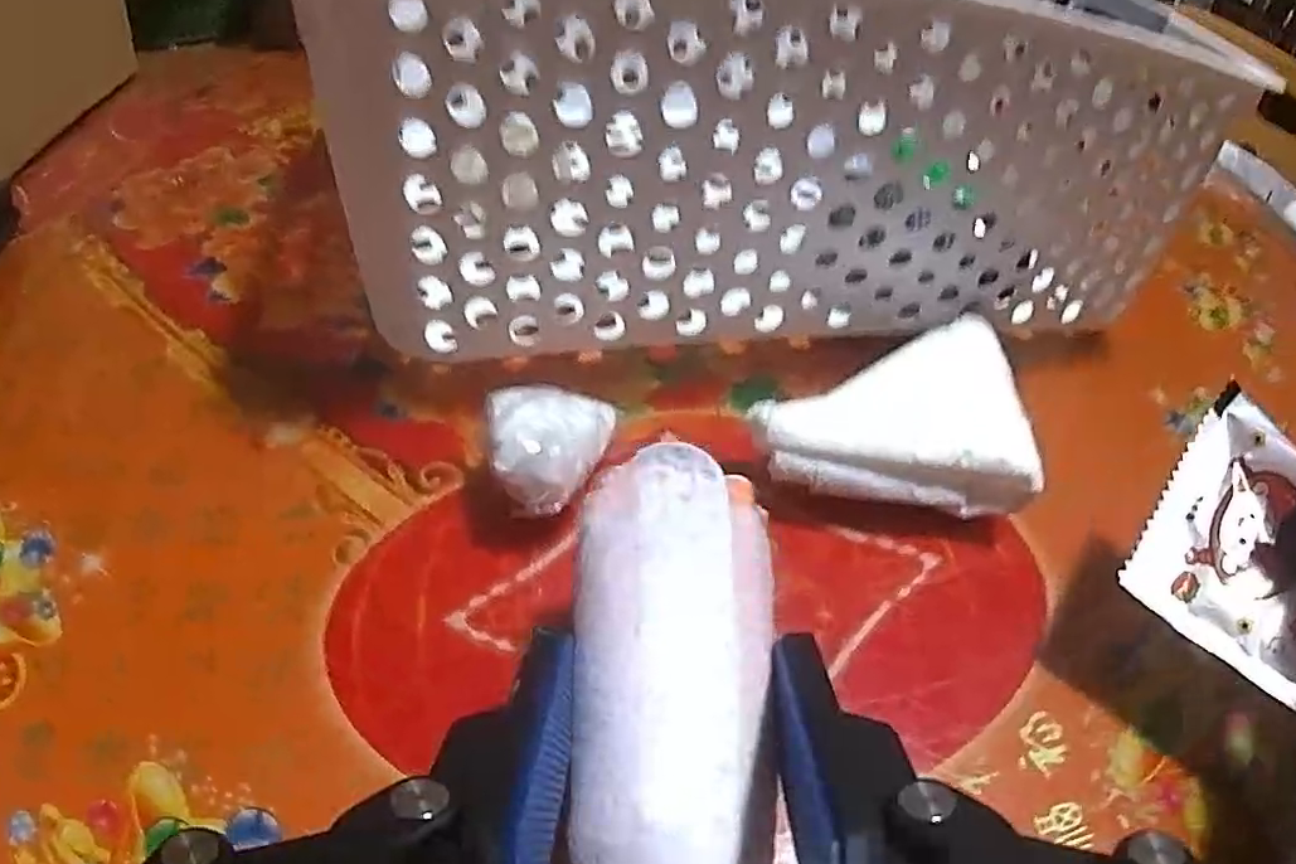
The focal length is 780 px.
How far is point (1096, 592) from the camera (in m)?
0.189
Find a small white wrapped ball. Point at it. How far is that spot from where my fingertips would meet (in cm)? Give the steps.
Where the fingertips would meet: pixel (669, 657), depth: about 13.1 cm
Small white wrapped ball: pixel (542, 445), depth: about 17.3 cm
Forward = object depth - fingertip depth = 17.3 - 13.1 = 4.2 cm
Right of the fingertips: about -2.9 cm
Down from the fingertips: about -3.7 cm
Total distance = sqrt(forward^2 + right^2 + down^2) = sqrt(4.2^2 + (-2.9)^2 + (-3.7)^2) = 6.3 cm
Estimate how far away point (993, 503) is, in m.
0.188
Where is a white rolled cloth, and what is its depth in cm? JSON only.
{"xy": [670, 653], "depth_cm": 11.2}
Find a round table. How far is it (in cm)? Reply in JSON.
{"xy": [63, 438], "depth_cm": 19.2}
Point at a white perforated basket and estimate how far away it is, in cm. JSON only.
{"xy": [756, 124], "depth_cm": 16.5}
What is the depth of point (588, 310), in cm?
20.5
